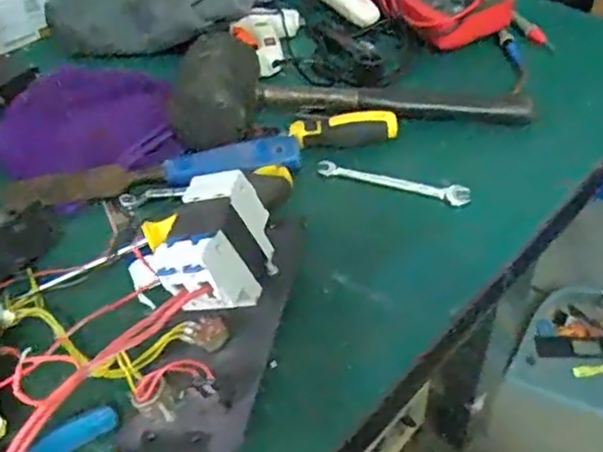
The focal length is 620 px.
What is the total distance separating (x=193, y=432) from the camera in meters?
0.332

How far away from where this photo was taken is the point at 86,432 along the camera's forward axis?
350 millimetres

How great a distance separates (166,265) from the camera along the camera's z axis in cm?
35.2

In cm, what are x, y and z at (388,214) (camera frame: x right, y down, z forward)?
(6.7, -0.8, 47.3)

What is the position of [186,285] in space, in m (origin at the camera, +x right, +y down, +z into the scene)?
(-0.065, 0.034, 0.356)

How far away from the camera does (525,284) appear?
4.288ft

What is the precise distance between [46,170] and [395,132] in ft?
0.908

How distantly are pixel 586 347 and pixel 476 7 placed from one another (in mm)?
941

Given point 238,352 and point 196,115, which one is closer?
point 238,352

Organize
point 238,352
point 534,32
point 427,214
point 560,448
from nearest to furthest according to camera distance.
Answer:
point 238,352, point 427,214, point 534,32, point 560,448

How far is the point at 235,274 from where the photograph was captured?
369 millimetres

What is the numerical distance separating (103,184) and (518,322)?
101.3 cm

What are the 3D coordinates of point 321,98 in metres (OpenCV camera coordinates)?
(0.017, -0.105, 0.512)

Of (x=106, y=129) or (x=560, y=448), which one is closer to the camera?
(x=106, y=129)

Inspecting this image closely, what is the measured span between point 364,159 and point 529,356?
0.915m

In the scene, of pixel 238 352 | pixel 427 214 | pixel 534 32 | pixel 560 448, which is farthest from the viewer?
pixel 560 448

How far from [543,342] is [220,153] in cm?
101.3

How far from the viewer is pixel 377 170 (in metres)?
0.498

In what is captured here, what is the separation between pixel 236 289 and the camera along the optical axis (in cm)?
37.0

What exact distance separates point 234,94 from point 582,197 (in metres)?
0.273

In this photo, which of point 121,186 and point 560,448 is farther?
point 560,448

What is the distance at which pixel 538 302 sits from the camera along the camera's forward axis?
4.311 ft

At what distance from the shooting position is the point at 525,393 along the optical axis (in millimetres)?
1215
